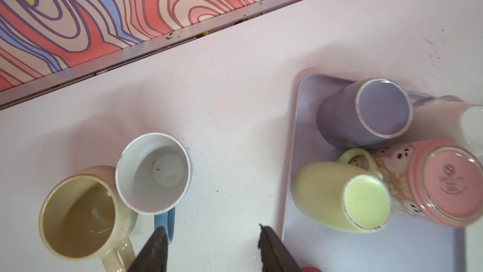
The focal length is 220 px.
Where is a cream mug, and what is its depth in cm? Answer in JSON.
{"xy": [87, 221], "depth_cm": 29.6}
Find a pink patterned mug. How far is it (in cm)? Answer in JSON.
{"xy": [436, 180], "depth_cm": 22.8}
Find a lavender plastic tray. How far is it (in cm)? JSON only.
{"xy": [398, 269], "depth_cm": 31.5}
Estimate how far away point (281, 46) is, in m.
0.380
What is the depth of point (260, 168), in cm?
33.9
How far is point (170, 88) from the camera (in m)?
0.360
